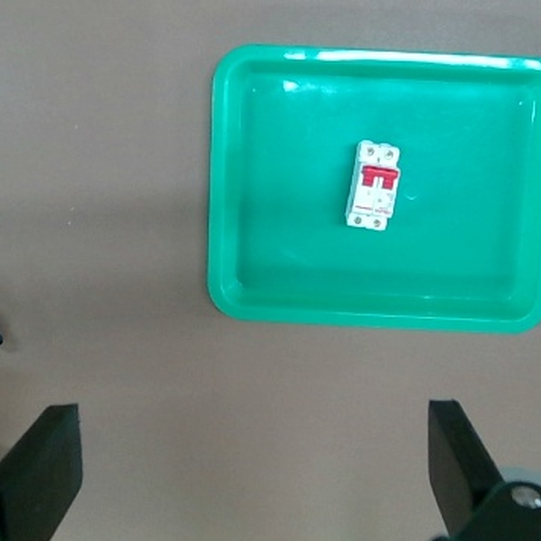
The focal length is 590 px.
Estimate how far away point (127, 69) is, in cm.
57.6
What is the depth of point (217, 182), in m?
0.567
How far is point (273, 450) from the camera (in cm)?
62.5
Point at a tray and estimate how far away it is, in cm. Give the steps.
Pixel: (474, 255)
Edges: (381, 326), (394, 52)
Size in pixels = √((394 − 381)² + (326 − 52)²) = 274 px
Real size ≈ 26.2 cm
Distance from the camera = focal length × real size / size in pixels = 590 × 26.2 / 274 = 56.4 cm
